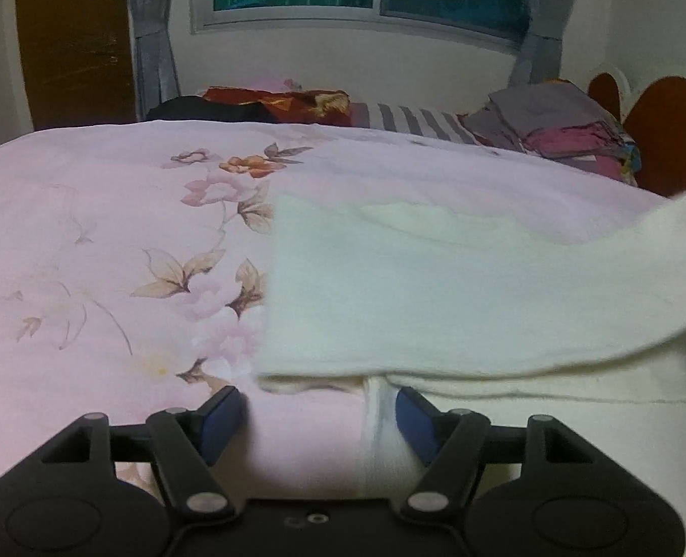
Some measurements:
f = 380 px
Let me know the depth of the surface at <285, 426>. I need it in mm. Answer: 145 mm.
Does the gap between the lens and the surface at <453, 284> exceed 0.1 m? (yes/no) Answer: Yes.
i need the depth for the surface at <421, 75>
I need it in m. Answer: 1.600 m.
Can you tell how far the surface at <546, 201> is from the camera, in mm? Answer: 332 mm.
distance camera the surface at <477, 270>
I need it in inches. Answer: 9.3 in.
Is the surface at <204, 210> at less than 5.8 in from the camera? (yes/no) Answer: No.
